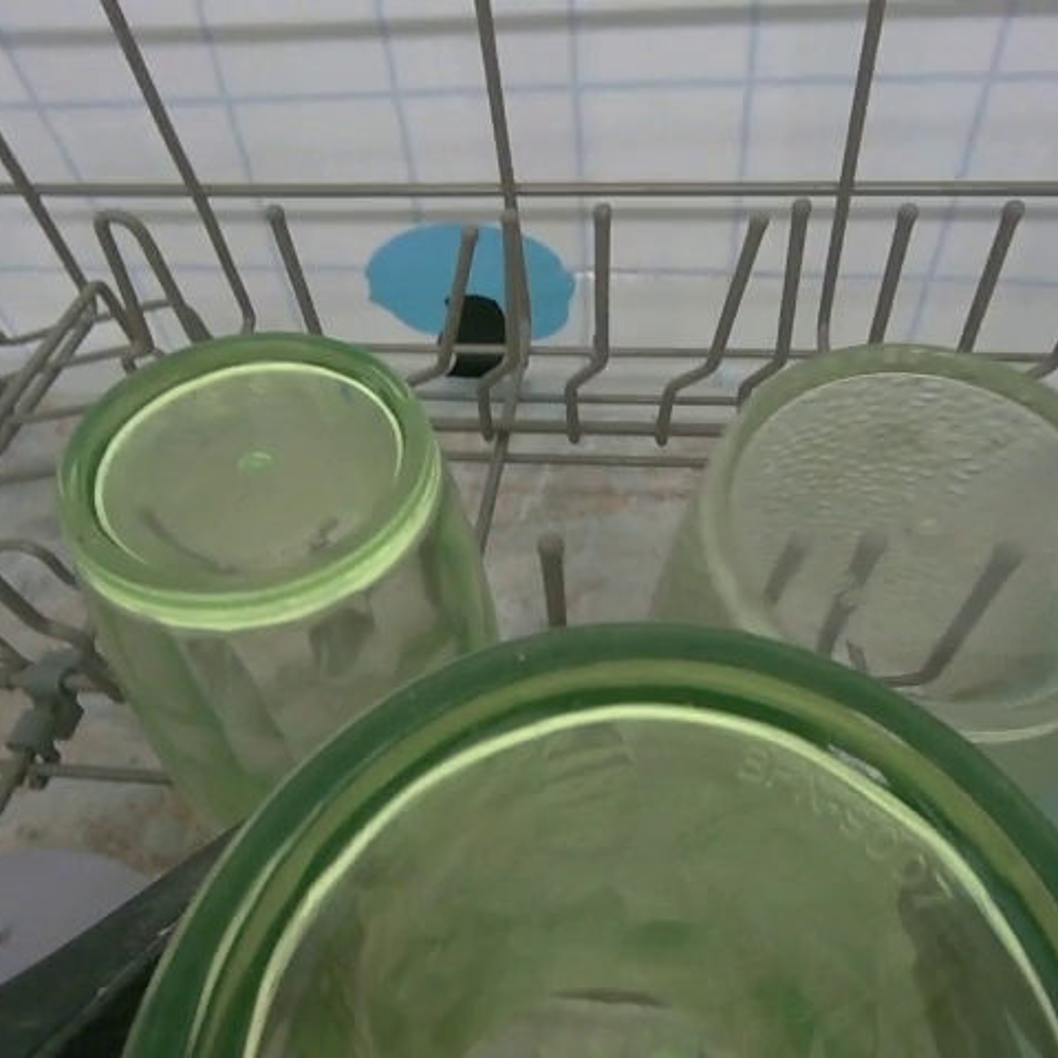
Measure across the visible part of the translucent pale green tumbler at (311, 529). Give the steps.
True size ≈ 6.5 cm
Edges: (100, 642), (442, 459)
Size in the image = √((442 - 100)² + (642 - 459)²) = 388 px
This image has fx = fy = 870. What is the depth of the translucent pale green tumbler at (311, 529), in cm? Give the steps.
Distance from the camera = focal length · true size / size in the image = 870 · 6.5 / 388 = 14.6 cm
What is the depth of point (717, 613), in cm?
10.5
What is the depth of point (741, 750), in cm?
7.9
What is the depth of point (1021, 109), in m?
0.287
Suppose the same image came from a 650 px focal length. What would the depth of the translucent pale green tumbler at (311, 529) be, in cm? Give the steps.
Distance from the camera = focal length · true size / size in the image = 650 · 6.5 / 388 = 10.9 cm
